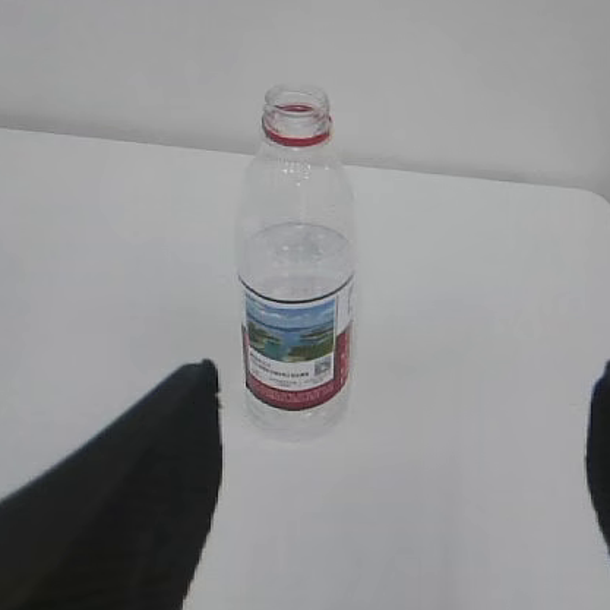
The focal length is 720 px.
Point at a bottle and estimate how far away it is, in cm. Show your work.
Pixel: (296, 208)
Edge pixels: (237, 261), (353, 261)
Apparent size = 353 − 237 = 116 px
True size ≈ 5.9 cm
Distance from the camera = focal length × true size ÷ apparent size = 720 × 5.9 ÷ 116 = 36.6 cm
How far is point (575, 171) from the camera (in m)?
0.688
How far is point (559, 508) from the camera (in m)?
0.427
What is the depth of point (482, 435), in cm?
46.1
